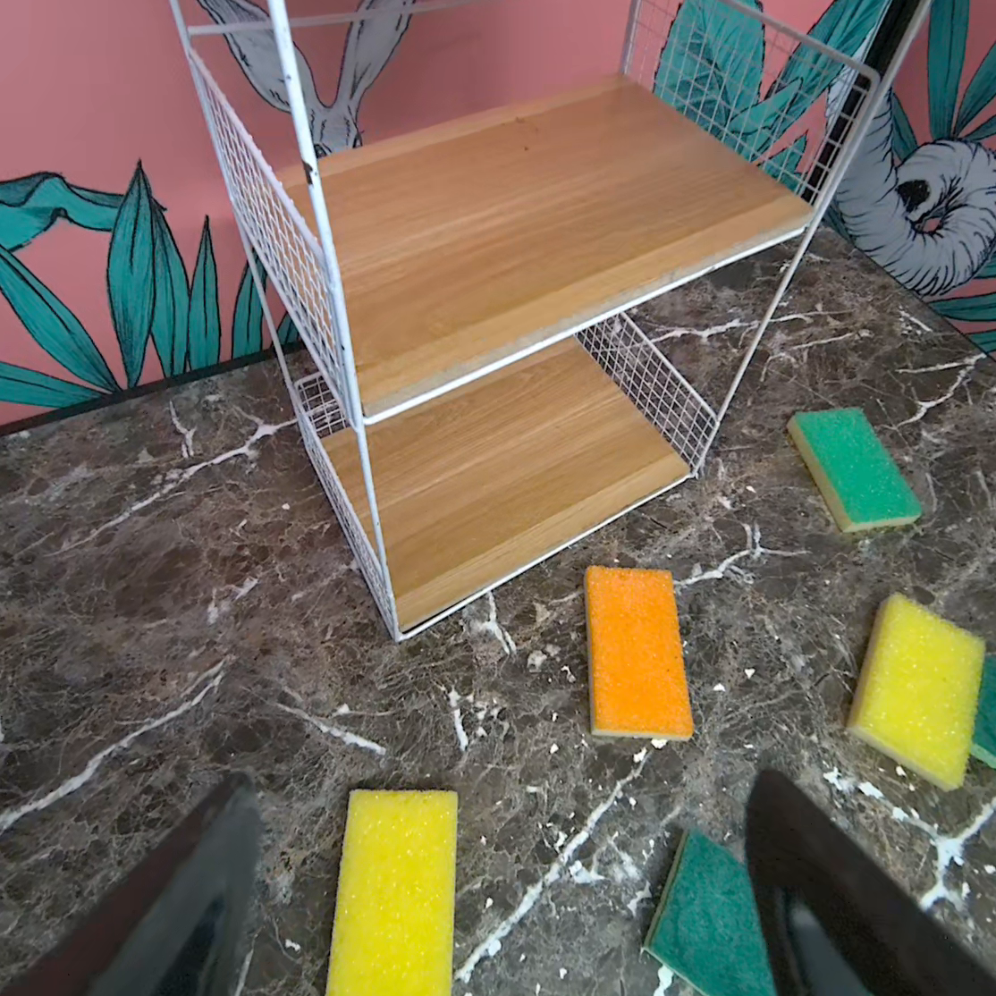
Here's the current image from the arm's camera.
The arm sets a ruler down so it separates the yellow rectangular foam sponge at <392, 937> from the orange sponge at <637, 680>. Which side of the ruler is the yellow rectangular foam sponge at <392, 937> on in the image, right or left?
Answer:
Left.
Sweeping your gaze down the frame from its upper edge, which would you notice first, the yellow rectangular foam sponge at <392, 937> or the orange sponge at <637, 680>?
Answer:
The orange sponge.
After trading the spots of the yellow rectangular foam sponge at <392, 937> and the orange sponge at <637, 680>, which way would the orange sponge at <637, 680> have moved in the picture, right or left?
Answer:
Left.
